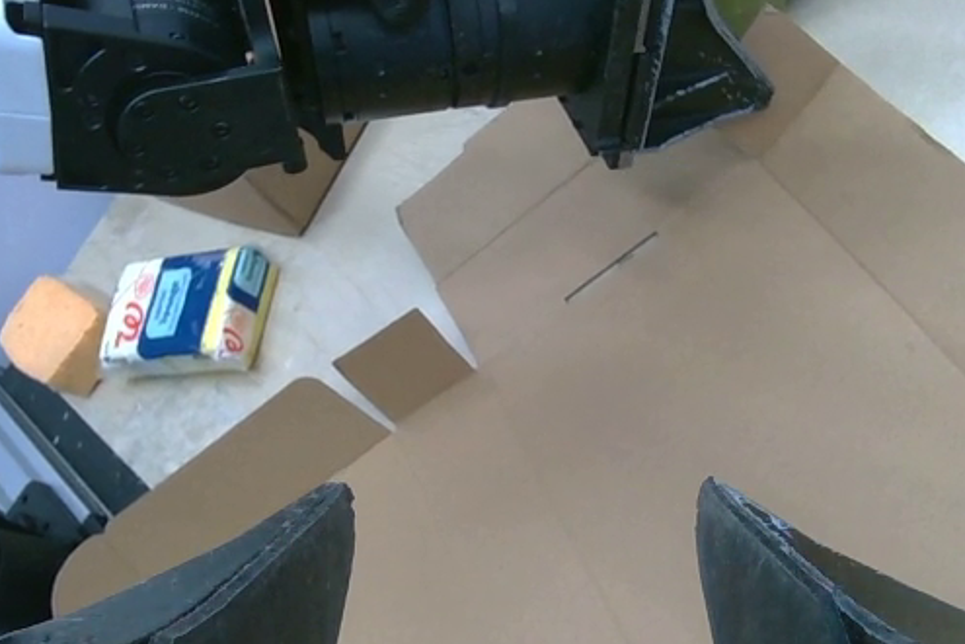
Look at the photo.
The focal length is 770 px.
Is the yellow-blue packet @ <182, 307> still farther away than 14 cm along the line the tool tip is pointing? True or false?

True.

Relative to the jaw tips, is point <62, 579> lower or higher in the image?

Lower.

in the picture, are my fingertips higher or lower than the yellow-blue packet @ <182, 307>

Lower.

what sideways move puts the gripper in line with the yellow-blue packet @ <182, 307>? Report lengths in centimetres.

22.9 cm to the left.

